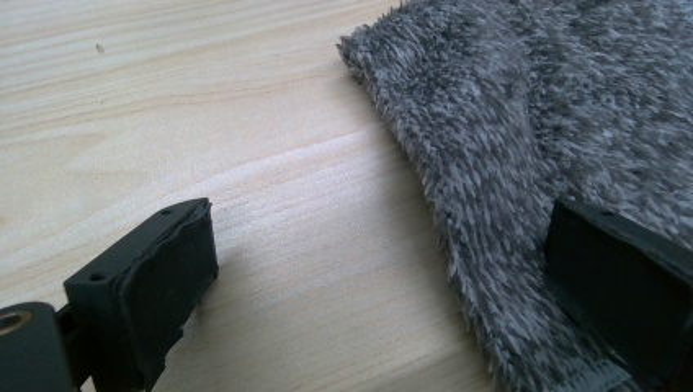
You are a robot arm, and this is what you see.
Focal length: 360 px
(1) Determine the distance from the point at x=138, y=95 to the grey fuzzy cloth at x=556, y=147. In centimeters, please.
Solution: 13.9cm or so.
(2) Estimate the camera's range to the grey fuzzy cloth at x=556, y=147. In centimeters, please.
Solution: It's roughly 9.5cm from the lens.
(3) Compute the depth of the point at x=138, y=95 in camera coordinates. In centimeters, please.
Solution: The camera is 12.9cm from the point at x=138, y=95.
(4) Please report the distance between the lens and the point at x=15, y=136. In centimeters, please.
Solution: Roughly 12.0cm.
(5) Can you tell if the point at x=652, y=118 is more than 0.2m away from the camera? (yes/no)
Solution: No.
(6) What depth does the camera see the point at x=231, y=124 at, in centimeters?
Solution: Estimated at 12.3cm.
